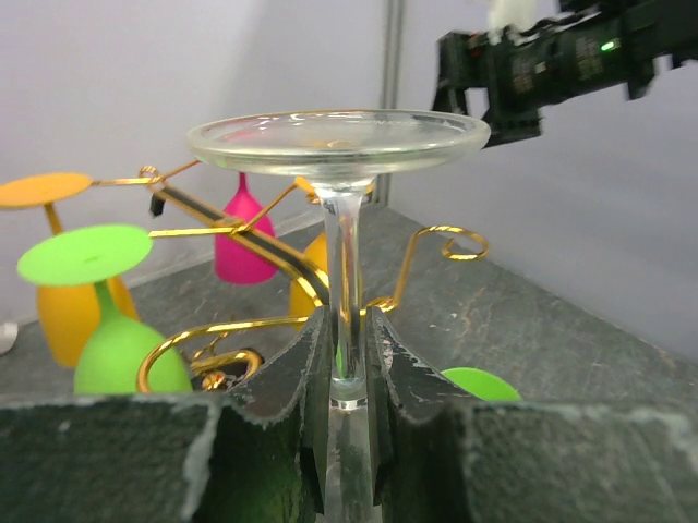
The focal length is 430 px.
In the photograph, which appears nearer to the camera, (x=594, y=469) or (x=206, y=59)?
(x=594, y=469)

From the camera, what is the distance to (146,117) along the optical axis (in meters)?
0.623

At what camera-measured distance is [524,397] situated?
547 millimetres

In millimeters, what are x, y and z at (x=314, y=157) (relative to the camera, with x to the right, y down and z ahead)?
(-9, -23, 95)

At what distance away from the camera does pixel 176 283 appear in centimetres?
72.7

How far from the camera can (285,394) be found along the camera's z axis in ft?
0.253

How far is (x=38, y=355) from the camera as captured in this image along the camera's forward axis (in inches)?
22.78

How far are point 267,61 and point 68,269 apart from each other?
0.572m

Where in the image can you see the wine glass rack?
(286, 256)

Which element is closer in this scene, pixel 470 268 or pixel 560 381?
pixel 560 381

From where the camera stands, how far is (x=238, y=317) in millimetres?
658

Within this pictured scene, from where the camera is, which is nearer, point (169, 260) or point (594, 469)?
point (594, 469)

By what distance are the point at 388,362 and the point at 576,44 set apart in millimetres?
350

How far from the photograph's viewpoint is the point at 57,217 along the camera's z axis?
0.370 m

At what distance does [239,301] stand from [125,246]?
42.2 cm

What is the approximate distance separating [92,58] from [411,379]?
0.655m

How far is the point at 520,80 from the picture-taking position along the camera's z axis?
1.227ft

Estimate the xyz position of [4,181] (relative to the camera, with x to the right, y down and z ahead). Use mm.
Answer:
(-456, -103, 546)
